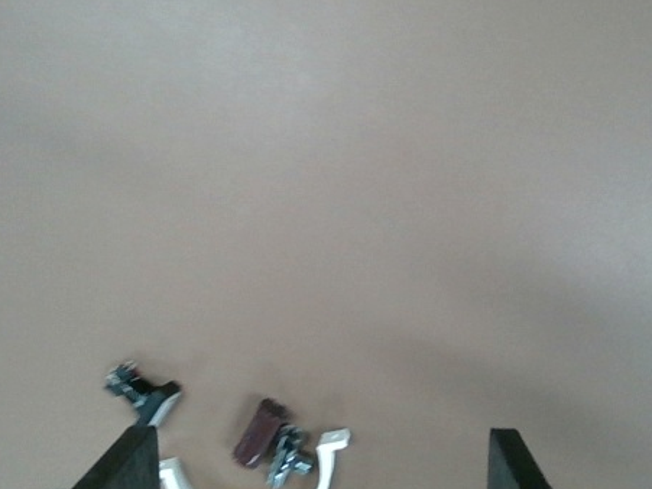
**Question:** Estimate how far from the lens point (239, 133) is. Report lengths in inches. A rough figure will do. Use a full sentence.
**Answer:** The camera is separated from point (239, 133) by 20 inches.

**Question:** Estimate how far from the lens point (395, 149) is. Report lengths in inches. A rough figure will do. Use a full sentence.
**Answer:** The camera is separated from point (395, 149) by 19 inches.

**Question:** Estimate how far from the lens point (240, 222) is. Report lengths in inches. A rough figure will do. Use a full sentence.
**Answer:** The camera is separated from point (240, 222) by 20 inches.

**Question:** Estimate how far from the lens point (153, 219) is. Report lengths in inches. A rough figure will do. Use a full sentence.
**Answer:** The camera is separated from point (153, 219) by 21 inches.

